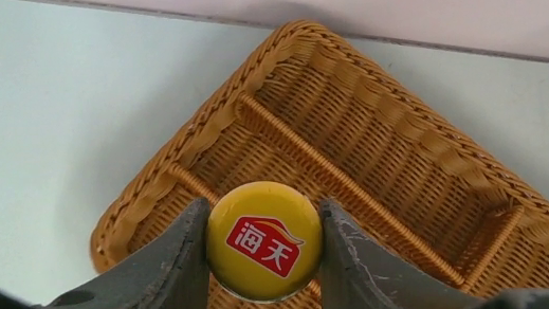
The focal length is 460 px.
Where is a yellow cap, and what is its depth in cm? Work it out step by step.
Position in the image: (263, 226)
Edges: (263, 181), (263, 301)
Span in pixels = 301 - 181 = 120 px
Actual span ~ 3.2 cm
Depth = focal length * actual span / span in pixels = 460 * 3.2 / 120 = 12.3 cm
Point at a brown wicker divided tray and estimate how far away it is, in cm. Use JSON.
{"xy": [310, 123], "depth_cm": 45.7}
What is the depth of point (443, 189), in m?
0.449
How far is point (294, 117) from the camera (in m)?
0.458
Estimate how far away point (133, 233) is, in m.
0.419
